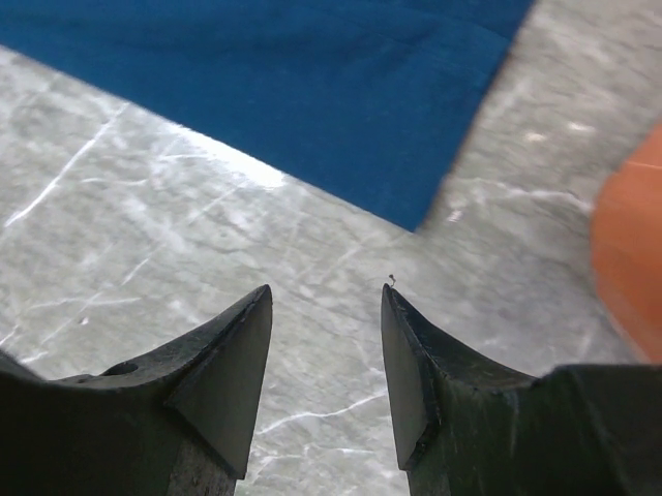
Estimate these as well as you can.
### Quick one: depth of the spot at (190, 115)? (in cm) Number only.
22.4

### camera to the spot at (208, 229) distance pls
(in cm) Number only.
24.6

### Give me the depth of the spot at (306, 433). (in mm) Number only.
276

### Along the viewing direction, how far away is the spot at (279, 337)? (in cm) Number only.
25.8

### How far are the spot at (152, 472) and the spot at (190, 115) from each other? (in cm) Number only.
20.0

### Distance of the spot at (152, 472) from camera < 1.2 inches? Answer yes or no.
No

